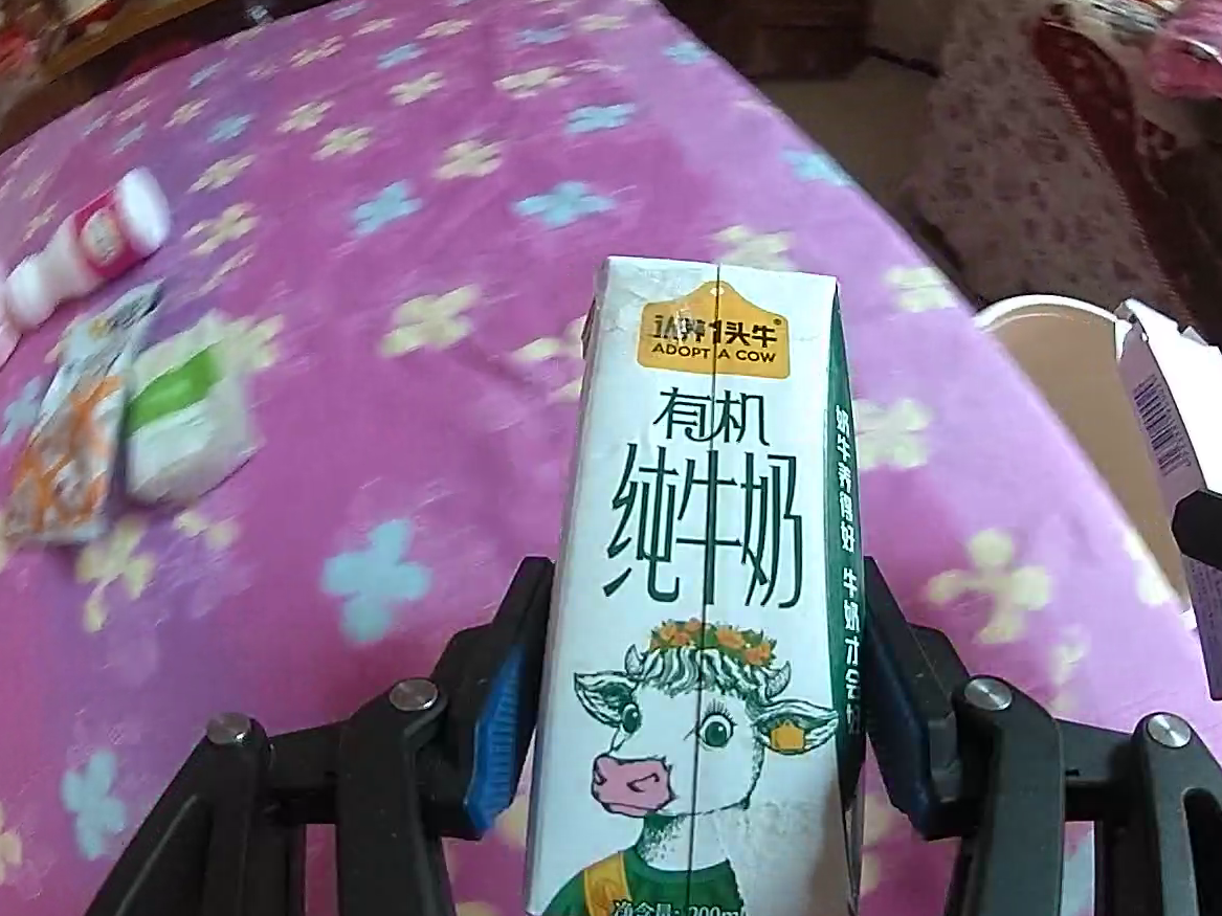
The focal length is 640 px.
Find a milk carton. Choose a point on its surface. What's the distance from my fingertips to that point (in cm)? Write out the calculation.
Where the fingertips would meet: pixel (690, 576), depth ≈ 13.1 cm
Milk carton: pixel (704, 588), depth ≈ 9.1 cm
Forward = object depth − fingertip depth = 9.1 − 13.1 = -4.0 cm
Right of the fingertips ≈ 0.2 cm
Down from the fingertips ≈ -0.9 cm
Total distance = √(forward² + right² + down²) = √((-4.0)² + 0.2² + (-0.9)²) = 4.1 cm
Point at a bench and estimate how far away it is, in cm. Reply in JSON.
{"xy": [443, 107], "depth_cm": 35.9}
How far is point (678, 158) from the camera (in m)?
0.34
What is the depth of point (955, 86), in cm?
83.0
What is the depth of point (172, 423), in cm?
19.0
